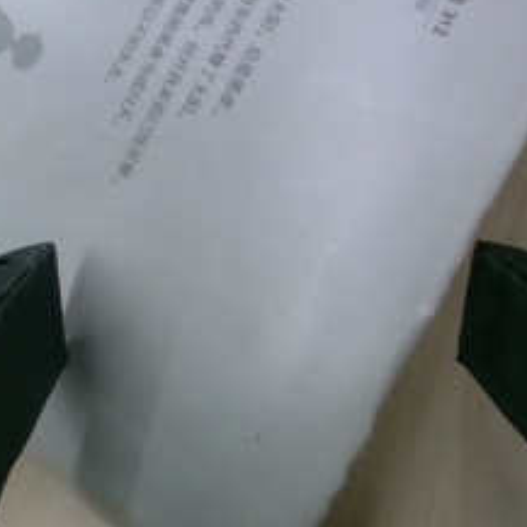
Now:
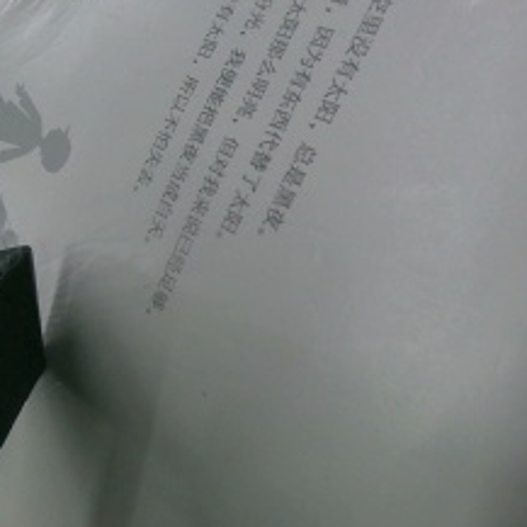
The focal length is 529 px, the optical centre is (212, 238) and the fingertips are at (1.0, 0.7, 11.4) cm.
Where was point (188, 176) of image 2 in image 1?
[155, 71]
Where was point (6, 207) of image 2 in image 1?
out of view
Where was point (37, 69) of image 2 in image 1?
out of view
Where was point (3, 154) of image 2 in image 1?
out of view
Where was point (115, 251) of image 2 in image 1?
[85, 133]
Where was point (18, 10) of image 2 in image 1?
out of view
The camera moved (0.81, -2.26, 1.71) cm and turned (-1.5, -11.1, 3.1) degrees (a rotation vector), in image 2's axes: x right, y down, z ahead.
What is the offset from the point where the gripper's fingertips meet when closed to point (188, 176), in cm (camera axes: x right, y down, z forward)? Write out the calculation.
In image 1: (155, 71)
Lens distortion: small
With the camera's turn undone = (155, 71) rotated by (1.5, 11.1, -3.1) degrees = (248, 57)
Shift in y = 57 - 176 = -119 px
Pixels from centre = 57 - 238 = -181 px
Depth = (focal length * move down - pixels from centre * move ahead) / shift = (529 * (-2.26) - (-181) * 1.71) / (-119) = (-1195.54 - (-309.51)) / (-119) = -886.03 / (-119) = 7.4 cm
Right of the camera = (x - centre x) * depth / focal length = (188 - 212) * 7.4 / 529 = -0.3 cm
Down from the camera = (y - centre y) * depth / focal length = (176 - 238) * 7.4 / 529 = -0.9 cm
Offset = (right, down, depth) - fingertips = (-0.3, -0.9, 7.4) - (1.0, 0.7, 11.4) = (-1.3, -1.6, -4.0) cm
Between the fingers? no
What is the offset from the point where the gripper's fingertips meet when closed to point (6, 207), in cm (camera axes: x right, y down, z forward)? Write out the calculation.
In image 1: out of view, so can't triangulate
Depth by eye: about 9.8 cm
Right of the camera = (x - centre x) * depth / focal length = (6 - 212) * 9.8 / 529 = -3.8 cm
Down from the camera = (y - centre y) * depth / focal length = (207 - 238) * 9.8 / 529 = -0.6 cm
Offset = (right, down, depth) - fingertips = (-3.8, -0.6, 9.8) - (1.0, 0.7, 11.4) = (-4.8, -1.3, -1.6) cm
Between the fingers? maybe
